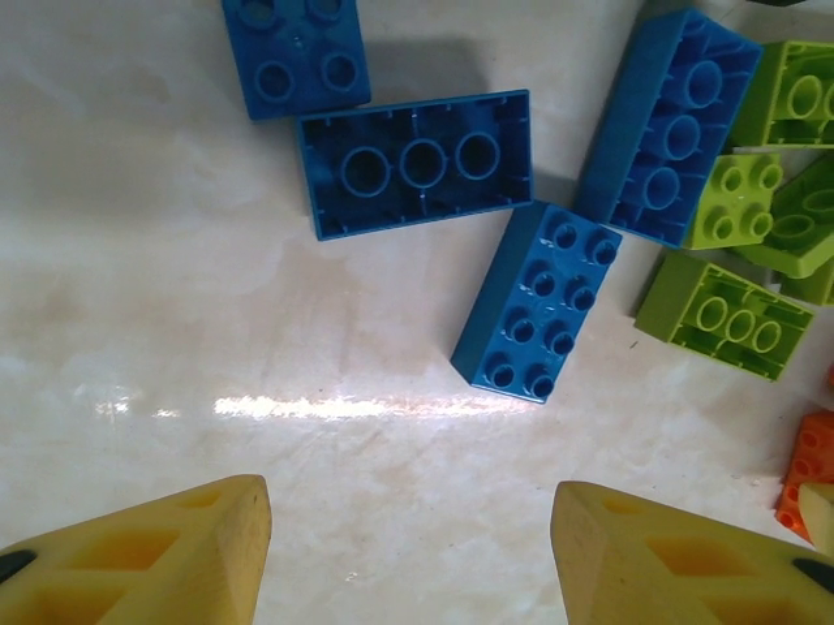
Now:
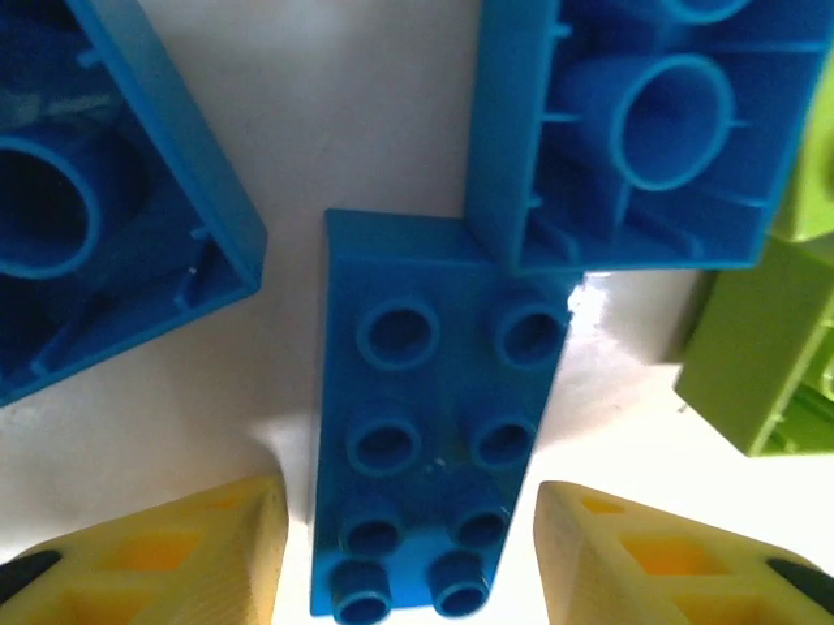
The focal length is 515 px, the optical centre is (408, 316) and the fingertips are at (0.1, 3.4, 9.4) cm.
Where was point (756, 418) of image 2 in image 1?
[669, 330]
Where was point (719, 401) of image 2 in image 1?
[655, 324]
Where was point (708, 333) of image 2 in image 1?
[652, 297]
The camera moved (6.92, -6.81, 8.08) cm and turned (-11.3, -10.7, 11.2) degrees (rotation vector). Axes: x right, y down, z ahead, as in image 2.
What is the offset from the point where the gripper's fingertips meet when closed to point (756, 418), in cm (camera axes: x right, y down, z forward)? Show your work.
Match in image 1: (669, 330)
Lens distortion: small
Without the rotation = (669, 330) rotated by (11.3, 10.7, -11.2) degrees = (800, 153)
Shift in y = 153 - 418 = -265 px
Pixels from centre = 153 - 316 = -163 px
Depth = (focal length * move down - pixels from centre * move ahead) / shift = (515 * (-6.81) - (-163) * 8.08) / (-265) = (-3507.15 - (-1317.04)) / (-265) = -2190.11 / (-265) = 8.3 cm
Right of the camera = (x - centre x) * depth / focal length = (756 - 408) * 8.3 / 515 = 5.6 cm
Down from the camera = (y - centre y) * depth / focal length = (418 - 316) * 8.3 / 515 = 1.6 cm
Offset = (right, down, depth) - fingertips = (5.6, 1.6, 8.3) - (0.1, 3.4, 9.4) = (5.5, -1.8, -1.1) cm
If I closed now, would that point be between the fingertips? no
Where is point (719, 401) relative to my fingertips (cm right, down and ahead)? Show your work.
Match in image 1: (655, 324)
Lens distortion: small
Without the rotation = (655, 324) rotated by (11.3, 10.7, -11.2) degrees = (781, 150)
Shift in y = 150 - 401 = -251 px
Pixels from centre = 150 - 316 = -166 px
Depth = (focal length * move down - pixels from centre * move ahead) / shift = (515 * (-6.81) - (-166) * 8.08) / (-251) = (-3507.15 - (-1341.28)) / (-251) = -2165.87 / (-251) = 8.6 cm
Right of the camera = (x - centre x) * depth / focal length = (719 - 408) * 8.6 / 515 = 5.2 cm
Down from the camera = (y - centre y) * depth / focal length = (401 - 316) * 8.6 / 515 = 1.4 cm
Offset = (right, down, depth) - fingertips = (5.2, 1.4, 8.6) - (0.1, 3.4, 9.4) = (5.1, -2.0, -0.8) cm
If I closed now, would that point be between the fingertips? no
